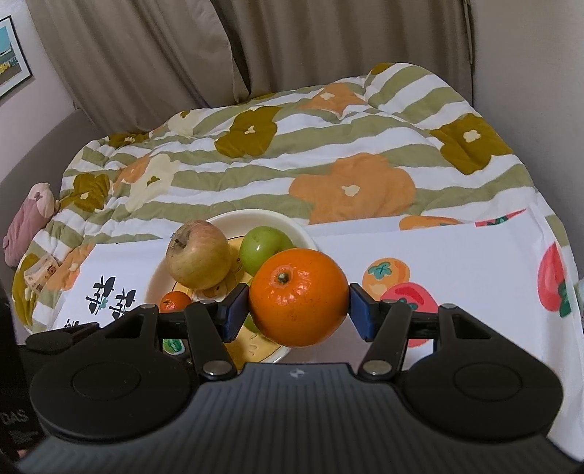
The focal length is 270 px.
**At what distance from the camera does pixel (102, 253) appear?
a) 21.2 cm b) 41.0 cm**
b)

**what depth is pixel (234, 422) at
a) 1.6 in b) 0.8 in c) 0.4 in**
a)

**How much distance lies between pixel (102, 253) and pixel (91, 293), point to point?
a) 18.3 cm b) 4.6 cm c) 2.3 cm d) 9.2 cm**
d)

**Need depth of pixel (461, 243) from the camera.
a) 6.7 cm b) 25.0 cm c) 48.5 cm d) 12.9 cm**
b)

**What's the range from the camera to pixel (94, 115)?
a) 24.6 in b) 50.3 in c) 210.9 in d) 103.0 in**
b)

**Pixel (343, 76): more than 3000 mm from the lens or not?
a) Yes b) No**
b)

